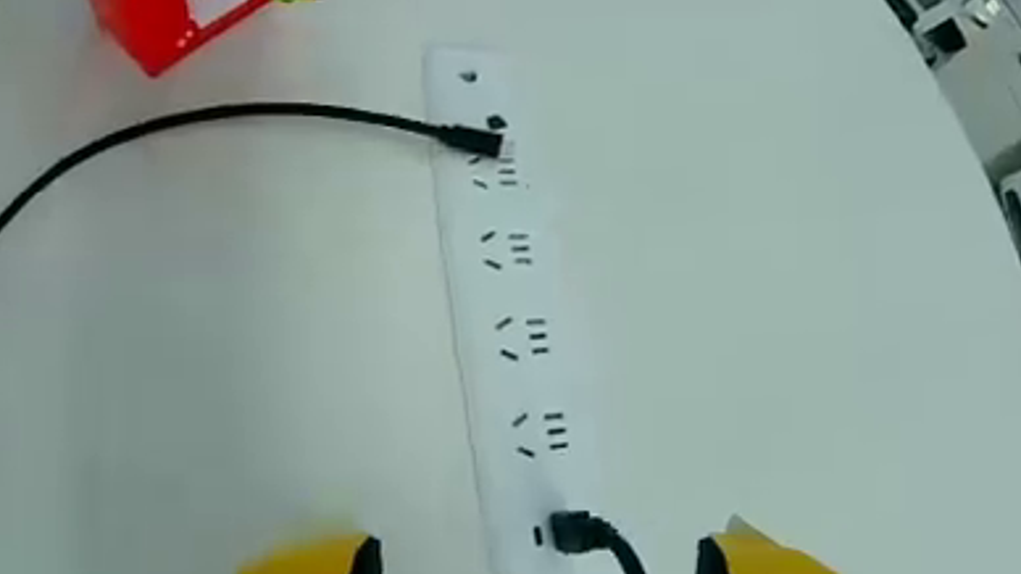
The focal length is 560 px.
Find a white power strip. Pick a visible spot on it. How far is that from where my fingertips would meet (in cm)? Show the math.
Where the fingertips would meet: pixel (577, 494), depth ≈ 12.8 cm
White power strip: pixel (517, 346), depth ≈ 24.3 cm
Ahead = object depth − fingertip depth = 24.3 − 12.8 = 11.5 cm
Right of the fingertips ≈ -1.8 cm
Down from the fingertips ≈ -2.1 cm
Straight-line distance = √(ahead² + right² + down²) = √(11.5² + (-1.8)² + (-2.1)²) = 11.8 cm
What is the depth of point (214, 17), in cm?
24.4
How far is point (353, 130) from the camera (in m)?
0.261
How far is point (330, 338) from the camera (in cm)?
22.0
